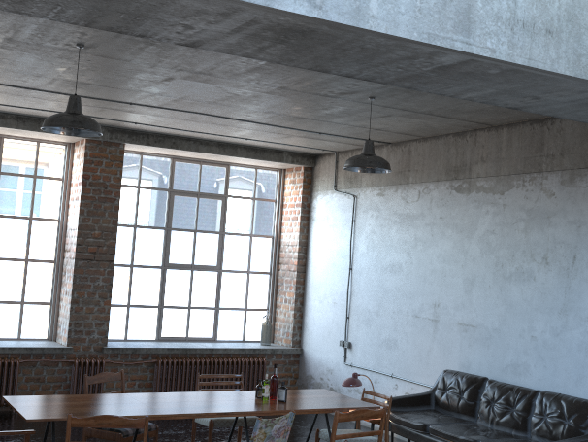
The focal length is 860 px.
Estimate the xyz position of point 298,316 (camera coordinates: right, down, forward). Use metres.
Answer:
(0.08, 1.50, 13.72)

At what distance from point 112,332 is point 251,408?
611cm

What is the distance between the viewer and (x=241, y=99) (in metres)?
9.42

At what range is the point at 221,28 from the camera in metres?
4.75

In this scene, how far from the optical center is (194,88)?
355 inches

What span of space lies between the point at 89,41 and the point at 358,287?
618 cm

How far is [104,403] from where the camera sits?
24.3 feet

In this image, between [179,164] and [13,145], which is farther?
[179,164]

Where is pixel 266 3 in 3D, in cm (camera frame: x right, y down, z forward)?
(-14, -108, 426)

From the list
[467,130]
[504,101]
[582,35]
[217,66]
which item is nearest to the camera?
[582,35]

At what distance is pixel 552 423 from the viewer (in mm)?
8147

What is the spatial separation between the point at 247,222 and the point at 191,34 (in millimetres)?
9327

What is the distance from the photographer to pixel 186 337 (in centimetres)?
1367

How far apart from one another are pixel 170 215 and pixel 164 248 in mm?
518

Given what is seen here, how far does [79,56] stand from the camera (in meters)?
7.42

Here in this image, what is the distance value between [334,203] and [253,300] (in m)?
2.29

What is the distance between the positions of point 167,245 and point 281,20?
9.34m

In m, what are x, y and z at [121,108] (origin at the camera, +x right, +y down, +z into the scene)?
(-2.09, -1.37, 10.59)

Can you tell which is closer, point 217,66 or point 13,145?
point 217,66

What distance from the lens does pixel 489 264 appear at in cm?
979

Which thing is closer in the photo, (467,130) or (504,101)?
(504,101)

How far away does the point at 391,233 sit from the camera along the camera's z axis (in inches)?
459

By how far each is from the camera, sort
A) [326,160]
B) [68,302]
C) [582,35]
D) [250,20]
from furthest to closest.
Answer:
1. [326,160]
2. [68,302]
3. [582,35]
4. [250,20]
